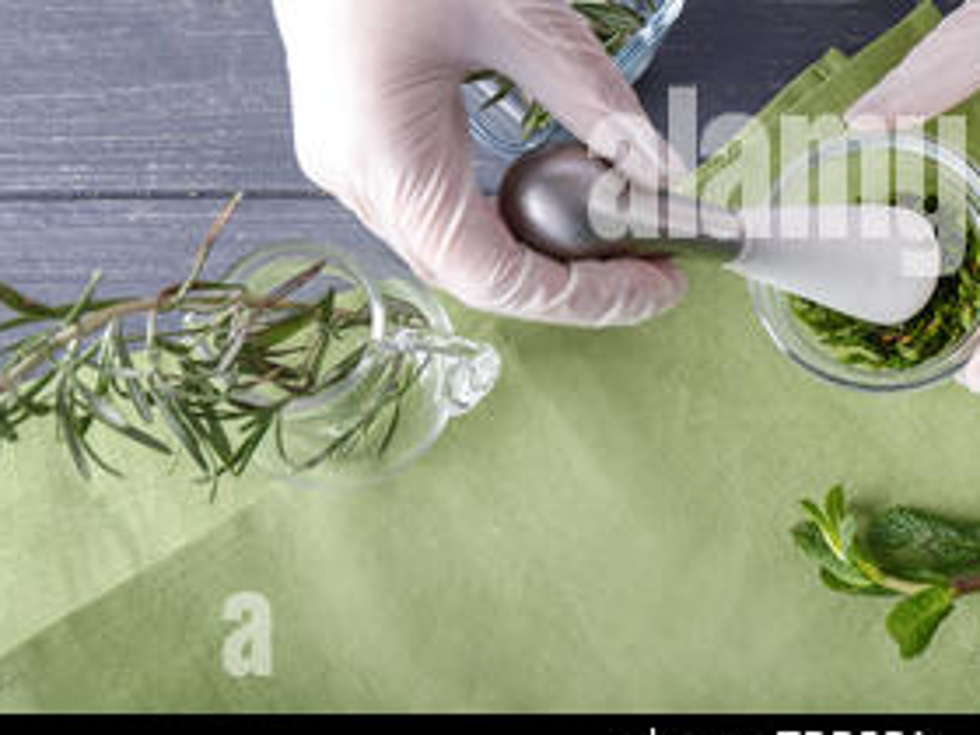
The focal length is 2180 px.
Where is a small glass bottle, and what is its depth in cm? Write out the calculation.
Location: (379, 379)
Opposite edges: (344, 253), (390, 474)
Size in pixels = sqrt((390 - 344)**2 + (474 - 253)**2) = 226 px
True size ~ 6.3 cm
Distance = focal length * true size / size in pixels = 2180 * 6.3 / 226 = 60.8 cm
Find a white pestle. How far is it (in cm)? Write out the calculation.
Location: (747, 243)
Opposite edges: (498, 194), (939, 274)
Size in pixels = sqrt((939 - 498)**2 + (274 - 194)**2) = 448 px
True size ~ 11.9 cm
Distance = focal length * true size / size in pixels = 2180 * 11.9 / 448 = 57.9 cm
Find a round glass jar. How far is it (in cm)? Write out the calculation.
Location: (897, 187)
Opposite edges: (848, 386), (932, 141)
Size in pixels = sqrt((932 - 848)**2 + (386 - 141)**2) = 259 px
True size ~ 7.3 cm
Distance = focal length * true size / size in pixels = 2180 * 7.3 / 259 = 61.4 cm
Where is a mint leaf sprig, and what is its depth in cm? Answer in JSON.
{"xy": [953, 575], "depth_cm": 62.8}
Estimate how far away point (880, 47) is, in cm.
63.6
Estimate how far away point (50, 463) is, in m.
0.639
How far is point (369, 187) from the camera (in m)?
0.584
